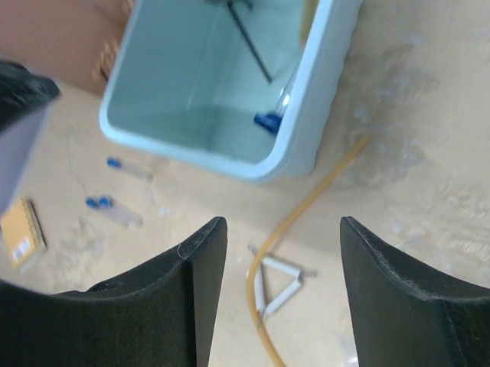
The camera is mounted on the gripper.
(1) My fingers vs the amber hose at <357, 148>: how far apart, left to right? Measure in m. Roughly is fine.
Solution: right: 0.08 m
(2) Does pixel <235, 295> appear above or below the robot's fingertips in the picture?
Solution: below
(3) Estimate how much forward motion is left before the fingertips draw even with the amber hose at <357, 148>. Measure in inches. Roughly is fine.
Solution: 8 in
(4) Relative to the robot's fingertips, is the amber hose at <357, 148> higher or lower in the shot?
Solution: higher
